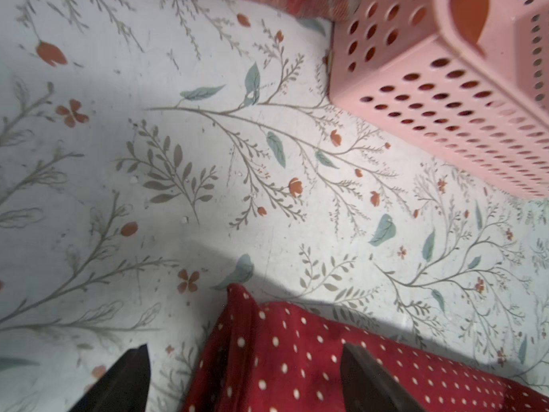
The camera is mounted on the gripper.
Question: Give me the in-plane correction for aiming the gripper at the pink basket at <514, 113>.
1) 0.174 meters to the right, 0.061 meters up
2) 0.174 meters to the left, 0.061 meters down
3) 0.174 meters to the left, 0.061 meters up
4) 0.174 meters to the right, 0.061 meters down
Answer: 1)

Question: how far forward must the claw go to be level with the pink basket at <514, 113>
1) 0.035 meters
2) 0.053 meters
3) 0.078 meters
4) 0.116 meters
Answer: 4)

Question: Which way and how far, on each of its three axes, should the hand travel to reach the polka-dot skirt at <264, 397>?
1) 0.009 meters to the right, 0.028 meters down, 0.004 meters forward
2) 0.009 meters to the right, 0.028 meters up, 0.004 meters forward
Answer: 1)

